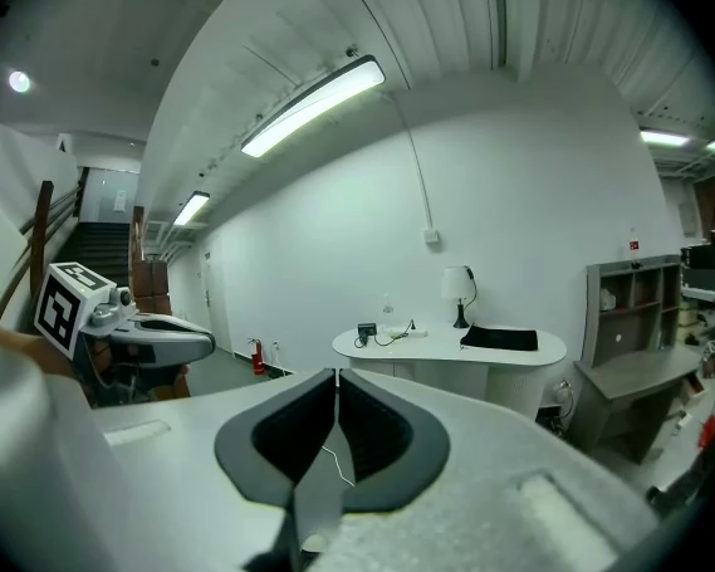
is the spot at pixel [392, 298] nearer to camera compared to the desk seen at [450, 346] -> nope
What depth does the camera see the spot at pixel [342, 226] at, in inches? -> 59.9 inches, roughly.
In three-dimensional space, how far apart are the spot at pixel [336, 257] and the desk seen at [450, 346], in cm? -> roughly 109.9 centimetres
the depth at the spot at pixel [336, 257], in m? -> About 1.581 metres from the camera.
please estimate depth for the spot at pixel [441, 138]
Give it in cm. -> The camera is 107.9 centimetres from the spot at pixel [441, 138].
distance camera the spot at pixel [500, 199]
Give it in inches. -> Close to 38.6 inches.
